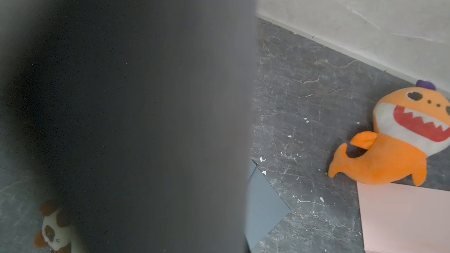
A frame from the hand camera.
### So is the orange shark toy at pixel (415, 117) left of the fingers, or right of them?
right

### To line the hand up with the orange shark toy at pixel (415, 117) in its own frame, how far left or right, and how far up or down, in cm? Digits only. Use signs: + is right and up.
29.3, -3.9

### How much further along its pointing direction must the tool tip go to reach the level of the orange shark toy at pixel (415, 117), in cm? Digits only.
23.1

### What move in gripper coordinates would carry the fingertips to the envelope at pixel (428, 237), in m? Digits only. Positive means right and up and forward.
0.324, -0.211, 0.155

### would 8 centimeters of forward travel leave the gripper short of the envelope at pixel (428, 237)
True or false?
True

